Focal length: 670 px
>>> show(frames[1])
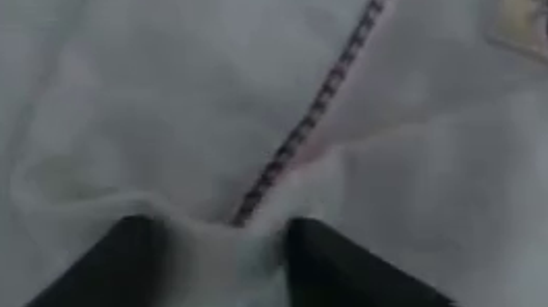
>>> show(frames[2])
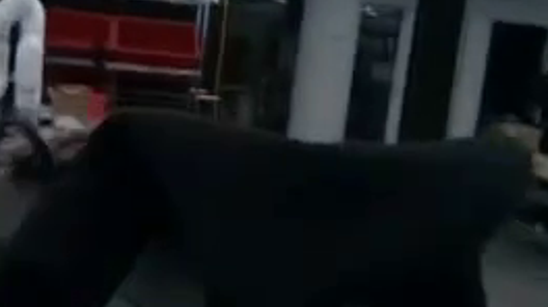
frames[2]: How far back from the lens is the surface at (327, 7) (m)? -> 4.399
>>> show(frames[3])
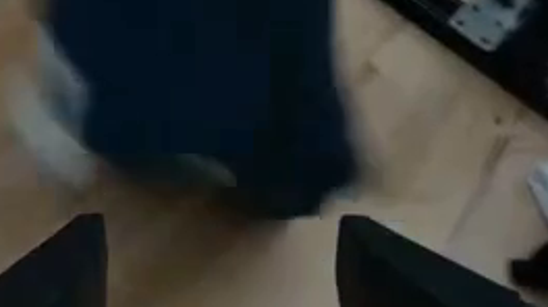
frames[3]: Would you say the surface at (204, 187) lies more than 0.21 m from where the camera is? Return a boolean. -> True
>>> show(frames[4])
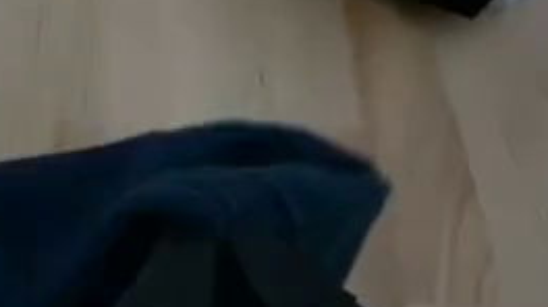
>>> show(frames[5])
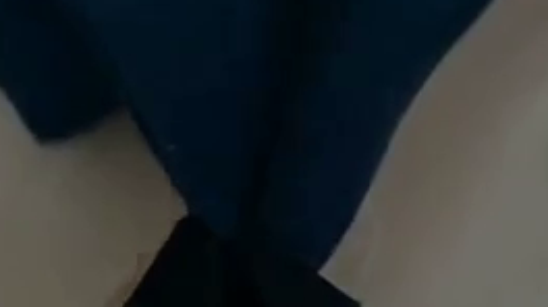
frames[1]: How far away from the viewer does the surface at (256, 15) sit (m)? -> 0.113
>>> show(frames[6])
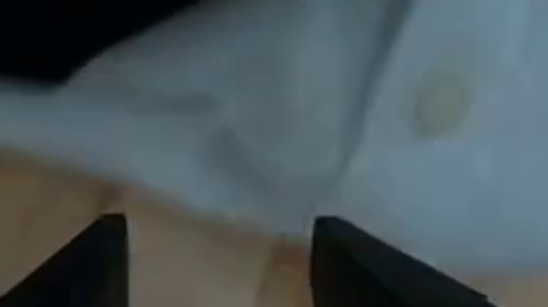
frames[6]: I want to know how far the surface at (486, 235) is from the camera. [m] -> 0.198
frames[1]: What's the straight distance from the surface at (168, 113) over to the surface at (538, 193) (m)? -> 0.062
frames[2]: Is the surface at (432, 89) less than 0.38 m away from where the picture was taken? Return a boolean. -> False
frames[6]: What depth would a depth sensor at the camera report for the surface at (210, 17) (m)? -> 0.192
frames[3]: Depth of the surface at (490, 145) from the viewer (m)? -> 0.656
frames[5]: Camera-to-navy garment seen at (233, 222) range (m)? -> 0.102
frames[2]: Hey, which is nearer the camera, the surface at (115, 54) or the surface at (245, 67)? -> surface at (115, 54)
